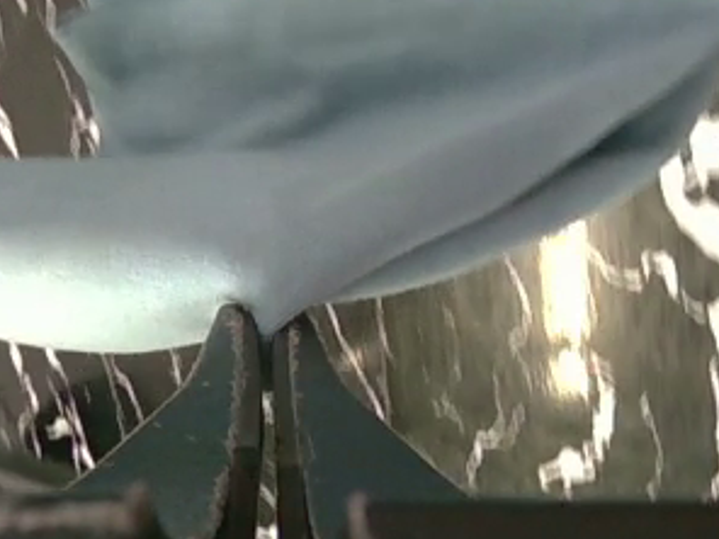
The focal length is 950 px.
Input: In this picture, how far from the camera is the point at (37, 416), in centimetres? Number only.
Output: 53.3
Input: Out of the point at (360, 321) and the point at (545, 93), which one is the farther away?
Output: point at (360, 321)
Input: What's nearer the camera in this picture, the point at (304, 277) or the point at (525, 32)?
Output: point at (304, 277)
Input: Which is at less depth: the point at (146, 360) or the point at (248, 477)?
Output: point at (248, 477)
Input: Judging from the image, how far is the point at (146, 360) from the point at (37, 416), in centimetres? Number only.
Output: 11.3
